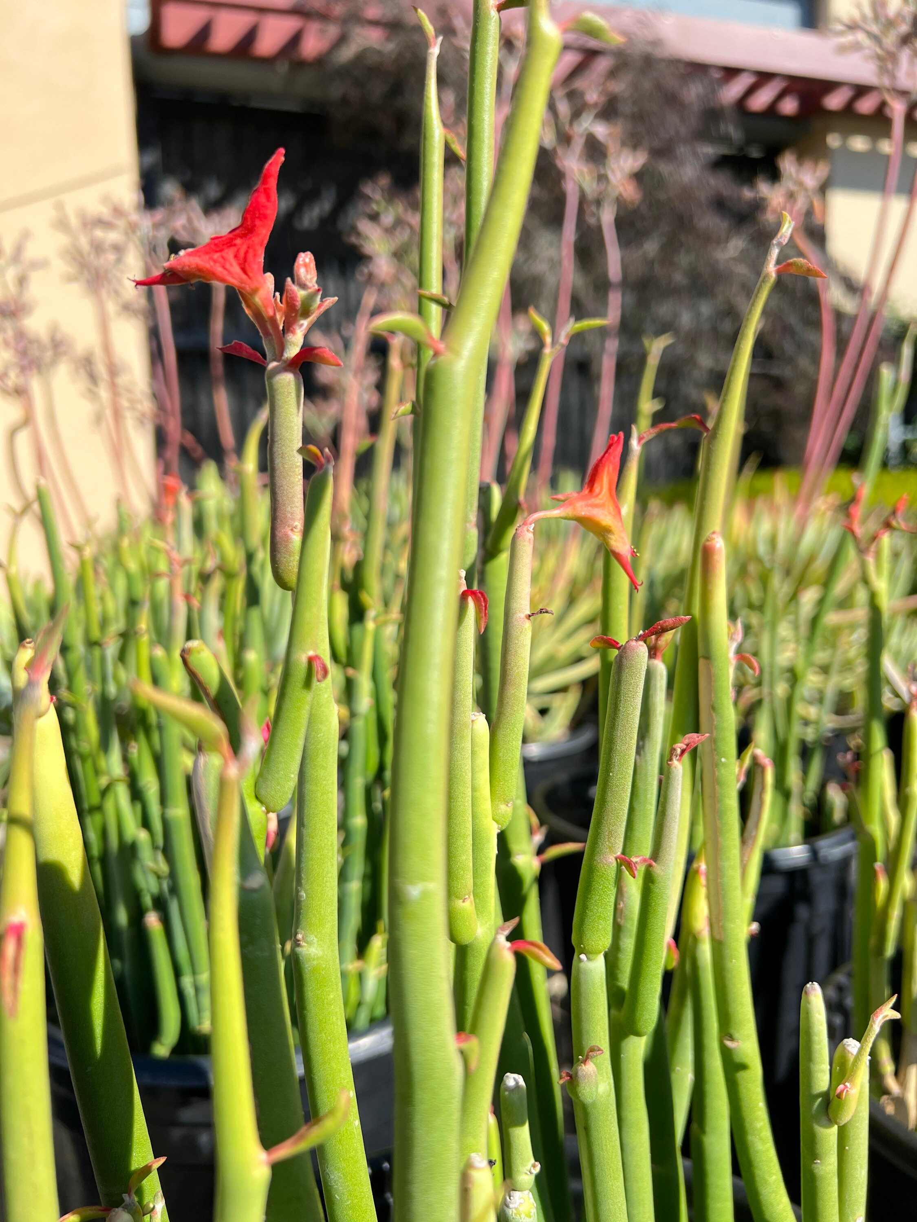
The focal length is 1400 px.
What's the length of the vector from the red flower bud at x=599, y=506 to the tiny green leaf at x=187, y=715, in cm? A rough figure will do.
9 cm
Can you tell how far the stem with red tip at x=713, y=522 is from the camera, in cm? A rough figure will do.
30 cm
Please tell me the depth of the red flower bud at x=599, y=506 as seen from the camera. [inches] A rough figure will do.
10 in
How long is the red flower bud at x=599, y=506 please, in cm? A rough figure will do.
3 cm
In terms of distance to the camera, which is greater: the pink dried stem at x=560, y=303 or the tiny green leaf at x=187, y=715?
The pink dried stem
